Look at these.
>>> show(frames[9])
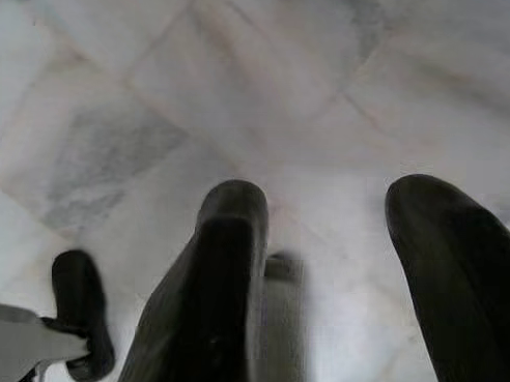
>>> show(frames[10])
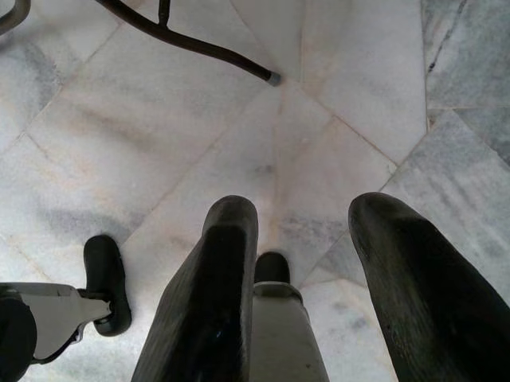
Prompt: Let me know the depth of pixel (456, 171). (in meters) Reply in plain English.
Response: 0.638 m, roughly.

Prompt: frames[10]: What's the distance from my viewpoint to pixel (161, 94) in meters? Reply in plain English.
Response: Close to 0.658 m.

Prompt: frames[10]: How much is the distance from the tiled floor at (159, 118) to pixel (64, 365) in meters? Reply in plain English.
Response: roughly 0.522 m

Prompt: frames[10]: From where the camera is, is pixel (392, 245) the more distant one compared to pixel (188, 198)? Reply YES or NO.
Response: NO

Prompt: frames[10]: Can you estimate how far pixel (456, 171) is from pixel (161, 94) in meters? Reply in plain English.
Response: roughly 0.616 m

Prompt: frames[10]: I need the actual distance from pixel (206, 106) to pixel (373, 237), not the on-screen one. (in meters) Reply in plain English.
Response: 0.611 m or so.

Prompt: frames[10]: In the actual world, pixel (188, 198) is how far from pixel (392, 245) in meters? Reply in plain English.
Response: Somewhere around 0.593 m.

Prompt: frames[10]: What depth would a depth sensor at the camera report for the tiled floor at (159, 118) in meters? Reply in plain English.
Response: The camera is 0.655 m from the tiled floor at (159, 118).

